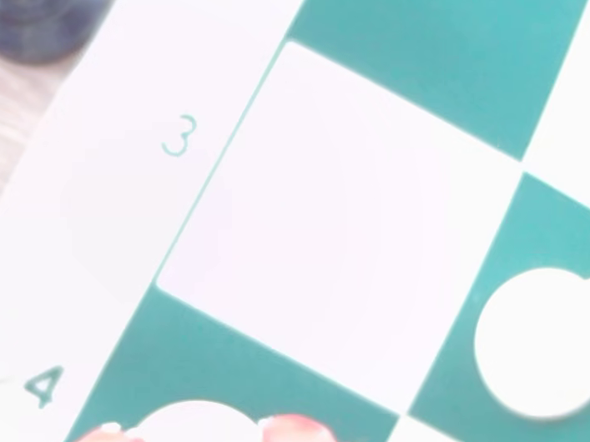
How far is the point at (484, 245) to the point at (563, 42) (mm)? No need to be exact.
33 mm.
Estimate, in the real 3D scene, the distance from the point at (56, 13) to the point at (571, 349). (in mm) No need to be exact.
80 mm.
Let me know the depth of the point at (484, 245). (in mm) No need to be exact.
138 mm.
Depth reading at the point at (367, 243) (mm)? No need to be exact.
137 mm.
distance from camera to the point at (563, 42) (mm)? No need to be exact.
143 mm.
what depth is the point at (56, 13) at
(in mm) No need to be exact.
132 mm.
